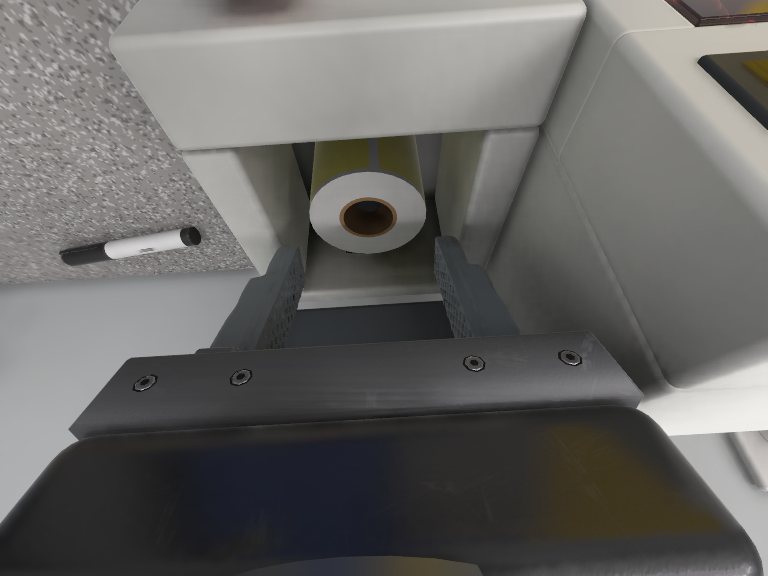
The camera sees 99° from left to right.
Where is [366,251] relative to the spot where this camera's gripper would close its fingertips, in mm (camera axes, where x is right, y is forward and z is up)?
(-2, 26, 6)

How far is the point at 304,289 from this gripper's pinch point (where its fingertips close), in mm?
63

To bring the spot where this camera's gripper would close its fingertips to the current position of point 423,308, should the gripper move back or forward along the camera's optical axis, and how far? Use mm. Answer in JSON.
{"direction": "forward", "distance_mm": 42}

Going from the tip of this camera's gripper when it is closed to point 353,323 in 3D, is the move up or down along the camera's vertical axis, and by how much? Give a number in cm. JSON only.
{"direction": "down", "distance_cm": 3.6}

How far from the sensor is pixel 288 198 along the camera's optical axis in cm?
18.3

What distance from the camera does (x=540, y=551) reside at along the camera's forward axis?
4.3 cm

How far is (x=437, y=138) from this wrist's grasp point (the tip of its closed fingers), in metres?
0.094

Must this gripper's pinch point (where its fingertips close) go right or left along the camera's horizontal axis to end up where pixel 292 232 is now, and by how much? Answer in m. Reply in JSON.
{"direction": "left", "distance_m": 0.044}

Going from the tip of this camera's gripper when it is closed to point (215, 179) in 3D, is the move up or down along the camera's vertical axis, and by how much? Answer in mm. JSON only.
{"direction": "up", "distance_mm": 27}

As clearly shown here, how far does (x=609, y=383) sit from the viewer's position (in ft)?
0.214

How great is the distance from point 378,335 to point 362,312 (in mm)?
18

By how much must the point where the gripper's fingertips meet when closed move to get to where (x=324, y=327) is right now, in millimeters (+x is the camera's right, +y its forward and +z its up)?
(-29, 39, -39)

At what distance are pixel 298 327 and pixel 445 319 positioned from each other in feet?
0.296

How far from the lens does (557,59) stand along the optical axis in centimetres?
9.6

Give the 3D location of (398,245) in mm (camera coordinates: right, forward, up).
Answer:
(8, 186, 24)

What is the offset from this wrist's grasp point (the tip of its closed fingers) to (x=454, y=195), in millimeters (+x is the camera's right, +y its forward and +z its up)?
(45, 11, 34)

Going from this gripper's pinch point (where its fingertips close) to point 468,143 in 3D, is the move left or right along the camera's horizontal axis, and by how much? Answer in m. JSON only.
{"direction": "right", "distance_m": 0.043}

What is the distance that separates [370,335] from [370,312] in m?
0.014

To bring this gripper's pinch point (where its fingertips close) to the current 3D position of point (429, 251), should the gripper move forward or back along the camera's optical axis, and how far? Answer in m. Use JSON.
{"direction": "forward", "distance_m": 0.055}

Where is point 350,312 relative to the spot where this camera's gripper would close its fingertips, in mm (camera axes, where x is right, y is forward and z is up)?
(-13, 42, -30)
